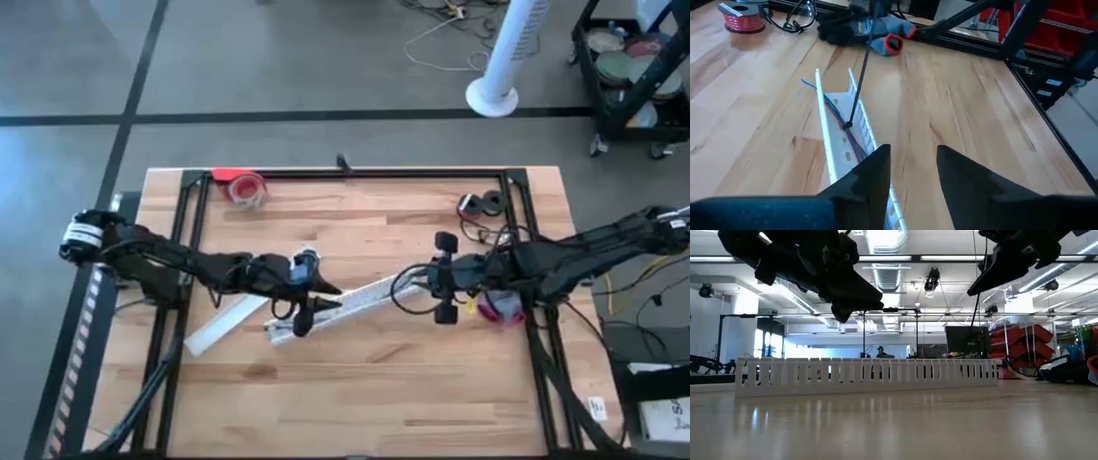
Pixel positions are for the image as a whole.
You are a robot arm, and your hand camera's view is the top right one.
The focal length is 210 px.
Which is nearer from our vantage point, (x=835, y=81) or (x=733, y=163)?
(x=733, y=163)

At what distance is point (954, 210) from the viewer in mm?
82

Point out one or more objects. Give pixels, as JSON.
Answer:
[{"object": "thin black strip", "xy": [861, 76]}]

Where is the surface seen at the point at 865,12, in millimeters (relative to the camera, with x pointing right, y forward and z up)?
(-71, 483, 245)

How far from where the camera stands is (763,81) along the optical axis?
1.057ft

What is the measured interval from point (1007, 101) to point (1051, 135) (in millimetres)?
103

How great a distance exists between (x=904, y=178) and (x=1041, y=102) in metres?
0.619

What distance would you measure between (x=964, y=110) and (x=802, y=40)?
1.186 feet

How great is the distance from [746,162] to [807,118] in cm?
8.9

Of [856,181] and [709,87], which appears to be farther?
[709,87]

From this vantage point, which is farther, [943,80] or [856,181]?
[943,80]

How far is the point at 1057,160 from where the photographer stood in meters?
0.342

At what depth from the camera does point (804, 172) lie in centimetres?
23.7

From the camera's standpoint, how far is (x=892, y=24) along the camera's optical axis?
452 millimetres

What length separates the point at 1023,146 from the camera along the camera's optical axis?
0.351m

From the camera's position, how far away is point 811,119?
29.2cm

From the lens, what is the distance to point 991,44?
0.588m

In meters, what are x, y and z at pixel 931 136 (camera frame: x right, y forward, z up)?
(0.055, 0.320, -0.030)
